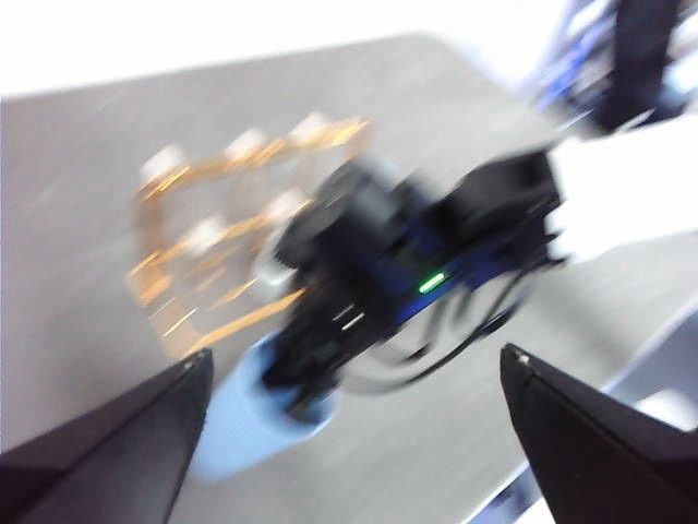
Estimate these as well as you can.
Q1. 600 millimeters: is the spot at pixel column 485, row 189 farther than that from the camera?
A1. no

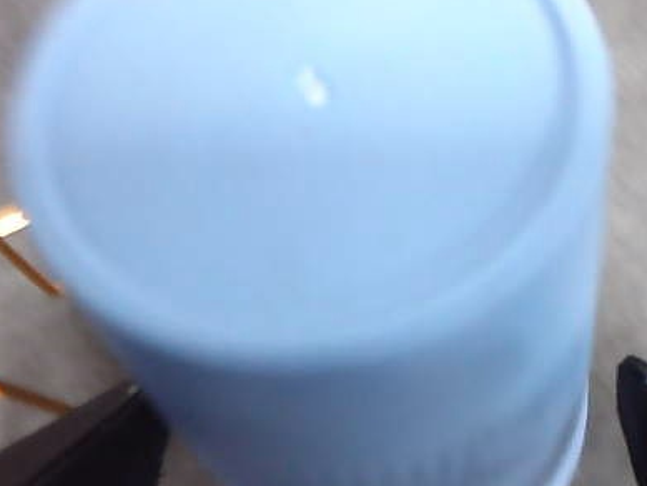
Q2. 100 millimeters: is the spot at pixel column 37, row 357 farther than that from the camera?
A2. yes

